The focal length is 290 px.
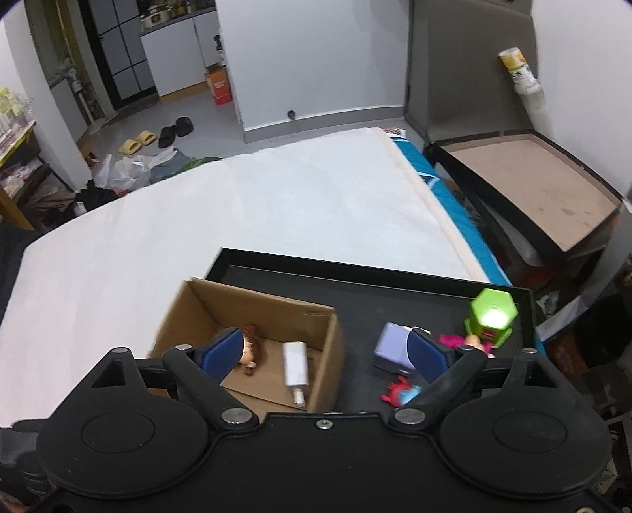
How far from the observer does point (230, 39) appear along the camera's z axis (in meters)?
1.033

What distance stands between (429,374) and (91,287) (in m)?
0.551

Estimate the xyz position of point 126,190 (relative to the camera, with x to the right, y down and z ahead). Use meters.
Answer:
(-0.936, -0.342, 1.142)

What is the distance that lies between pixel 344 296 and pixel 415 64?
147.0 cm

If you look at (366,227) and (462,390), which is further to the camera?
(366,227)

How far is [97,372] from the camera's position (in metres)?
0.066

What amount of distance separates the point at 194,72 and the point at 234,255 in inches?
99.69

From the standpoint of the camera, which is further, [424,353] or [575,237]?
[575,237]

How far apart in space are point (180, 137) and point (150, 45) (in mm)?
1162

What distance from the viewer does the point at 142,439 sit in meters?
0.042

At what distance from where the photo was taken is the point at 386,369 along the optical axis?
30.0 centimetres

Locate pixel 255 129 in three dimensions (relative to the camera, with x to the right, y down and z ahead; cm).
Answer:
(-37.0, -72.1, 145.4)

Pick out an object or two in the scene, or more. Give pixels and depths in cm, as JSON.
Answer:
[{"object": "red-blue toy", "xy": [399, 393], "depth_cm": 27.4}, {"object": "white bed", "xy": [237, 221], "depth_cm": 46.5}, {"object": "lilac toy", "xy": [391, 345], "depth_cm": 27.7}, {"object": "green block", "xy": [492, 316], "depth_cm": 27.1}]

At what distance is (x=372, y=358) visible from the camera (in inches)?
12.34

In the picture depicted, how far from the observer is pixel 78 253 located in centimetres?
46.4

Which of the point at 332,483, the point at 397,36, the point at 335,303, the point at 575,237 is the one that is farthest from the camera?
the point at 397,36

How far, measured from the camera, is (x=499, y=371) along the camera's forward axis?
0.254ft

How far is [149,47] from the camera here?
1662 millimetres
